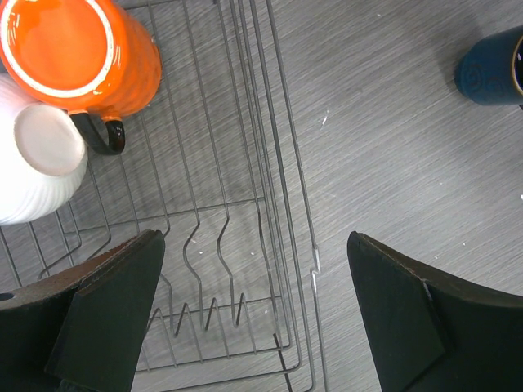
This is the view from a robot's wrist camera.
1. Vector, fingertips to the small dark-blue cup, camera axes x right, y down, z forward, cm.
(20.1, -12.5, 13.2)
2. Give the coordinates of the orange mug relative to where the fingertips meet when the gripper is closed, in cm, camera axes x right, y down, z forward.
(-11.3, -11.0, 5.7)
